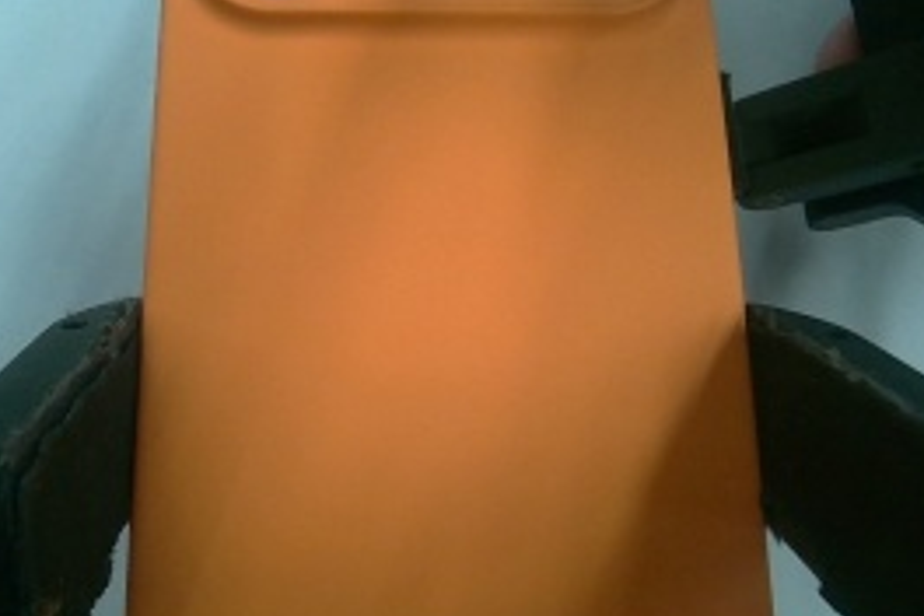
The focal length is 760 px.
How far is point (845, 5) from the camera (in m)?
0.211
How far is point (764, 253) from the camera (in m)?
0.192
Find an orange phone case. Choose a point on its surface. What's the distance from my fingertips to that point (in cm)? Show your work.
Where the fingertips would meet: at (439, 347), depth ≈ 11.4 cm
Orange phone case: at (449, 516), depth ≈ 8.6 cm
Forward = object depth - fingertip depth = 8.6 - 11.4 = -2.8 cm
Right of the fingertips ≈ -0.1 cm
Down from the fingertips ≈ 1.7 cm
Straight-line distance = sqrt(forward^2 + right^2 + down^2) = sqrt((-2.8)^2 + (-0.1)^2 + 1.7^2) = 3.3 cm
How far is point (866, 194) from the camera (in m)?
0.134
